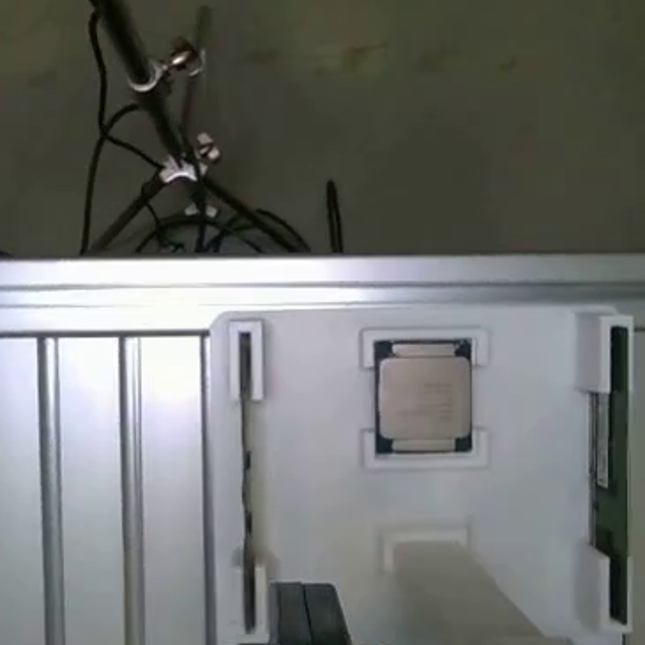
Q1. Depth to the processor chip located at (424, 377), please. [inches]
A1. 12.5 in

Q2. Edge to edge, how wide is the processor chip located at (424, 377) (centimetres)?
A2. 4.4 cm

